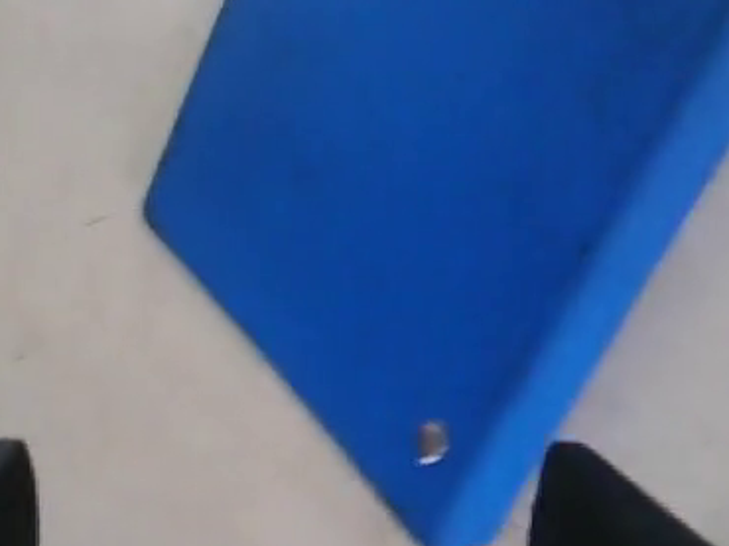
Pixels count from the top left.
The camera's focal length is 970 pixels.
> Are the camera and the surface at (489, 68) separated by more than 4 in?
Yes
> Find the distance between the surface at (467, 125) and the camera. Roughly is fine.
Looks like 21 cm.
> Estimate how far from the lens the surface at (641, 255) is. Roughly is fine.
That's 19 cm.
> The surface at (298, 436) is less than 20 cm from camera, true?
No
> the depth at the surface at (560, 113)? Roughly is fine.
The depth is 19 cm.
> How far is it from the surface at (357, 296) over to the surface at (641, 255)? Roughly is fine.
It's about 6 cm.
